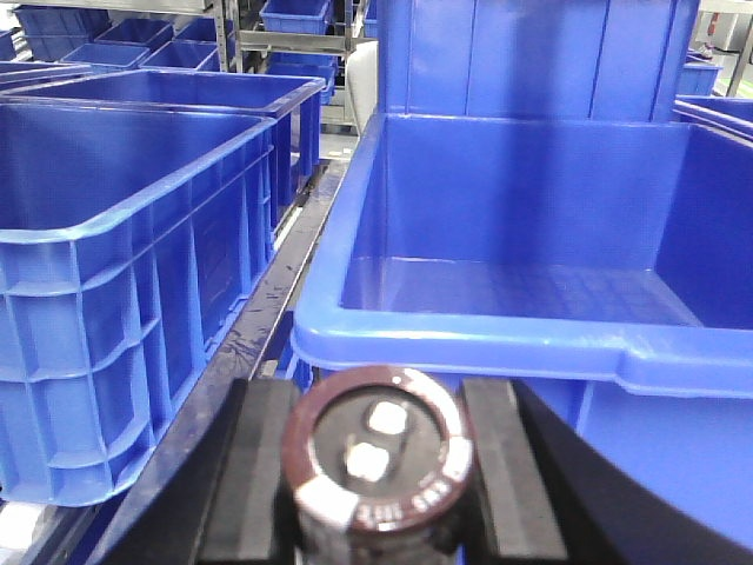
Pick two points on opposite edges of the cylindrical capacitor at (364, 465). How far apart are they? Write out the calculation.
True size ≈ 2.7 cm
Edge pixels: (284, 465), (471, 465)
Size in pixels = 471 - 284 = 187 px
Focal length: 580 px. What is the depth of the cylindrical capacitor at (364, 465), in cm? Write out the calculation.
Depth = focal length · true size / size in pixels = 580 · 2.7 / 187 = 8.4 cm
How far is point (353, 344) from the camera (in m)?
0.200
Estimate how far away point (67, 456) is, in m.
0.308
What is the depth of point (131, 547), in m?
0.072
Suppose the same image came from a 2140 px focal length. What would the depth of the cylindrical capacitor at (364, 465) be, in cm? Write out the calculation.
Depth = focal length · true size / size in pixels = 2140 · 2.7 / 187 = 30.9 cm
